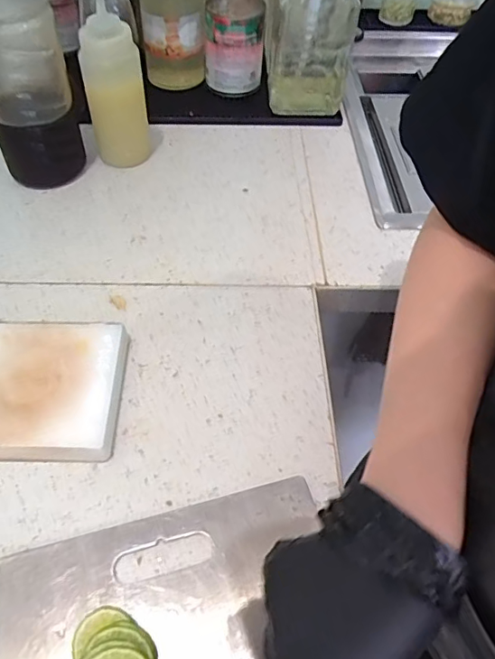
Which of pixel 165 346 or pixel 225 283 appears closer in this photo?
pixel 165 346

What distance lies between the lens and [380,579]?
25.3 cm

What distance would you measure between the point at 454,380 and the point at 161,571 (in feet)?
0.777

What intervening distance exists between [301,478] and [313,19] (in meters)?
0.543

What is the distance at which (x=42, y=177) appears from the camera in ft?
1.866

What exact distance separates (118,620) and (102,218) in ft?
1.313

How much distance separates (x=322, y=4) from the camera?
60.0cm

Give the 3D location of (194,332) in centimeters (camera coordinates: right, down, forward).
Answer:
(-5.1, 0.3, 48.3)

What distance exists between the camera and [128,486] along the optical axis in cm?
39.4

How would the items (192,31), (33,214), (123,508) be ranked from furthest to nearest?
(192,31), (33,214), (123,508)

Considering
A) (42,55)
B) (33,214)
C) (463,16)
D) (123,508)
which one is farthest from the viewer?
(463,16)

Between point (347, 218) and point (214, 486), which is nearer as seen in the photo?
point (214, 486)

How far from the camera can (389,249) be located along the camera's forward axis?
0.555 m

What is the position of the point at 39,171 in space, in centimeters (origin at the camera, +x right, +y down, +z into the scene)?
(-24.0, -18.3, 55.9)

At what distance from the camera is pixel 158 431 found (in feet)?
1.385

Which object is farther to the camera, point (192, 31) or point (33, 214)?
point (192, 31)

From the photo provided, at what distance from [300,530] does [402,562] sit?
0.445 feet

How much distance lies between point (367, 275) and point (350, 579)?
338 millimetres

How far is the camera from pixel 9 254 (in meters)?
0.523

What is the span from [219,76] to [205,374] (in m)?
0.452

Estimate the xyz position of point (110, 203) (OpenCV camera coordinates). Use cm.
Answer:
(-16.1, -14.8, 57.7)

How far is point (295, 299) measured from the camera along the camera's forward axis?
514mm

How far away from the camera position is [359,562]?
0.257 meters
